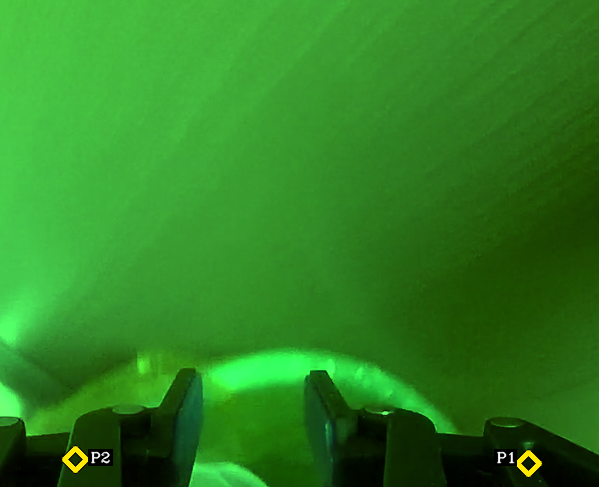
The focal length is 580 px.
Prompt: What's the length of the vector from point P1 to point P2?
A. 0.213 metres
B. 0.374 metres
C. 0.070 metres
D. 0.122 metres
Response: C

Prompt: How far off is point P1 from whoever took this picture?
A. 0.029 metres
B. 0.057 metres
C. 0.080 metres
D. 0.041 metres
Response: C

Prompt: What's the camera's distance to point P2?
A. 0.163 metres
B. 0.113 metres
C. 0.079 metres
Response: C

